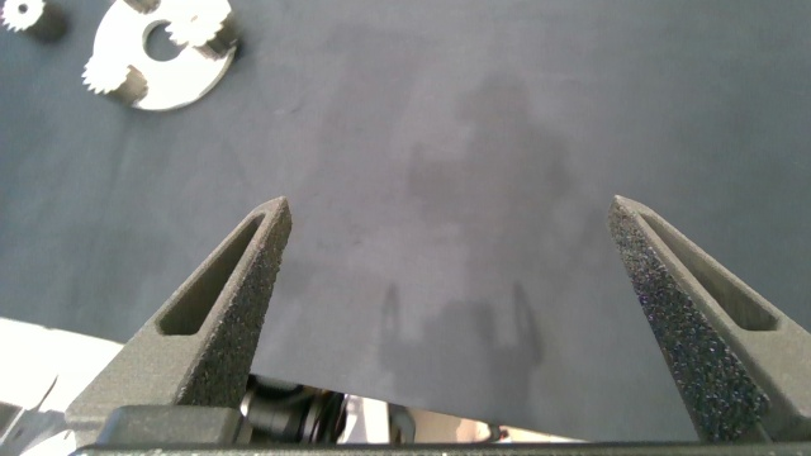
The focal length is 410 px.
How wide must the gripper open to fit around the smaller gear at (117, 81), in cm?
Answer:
About 3.1 cm.
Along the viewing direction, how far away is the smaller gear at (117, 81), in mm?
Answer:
About 362 mm.
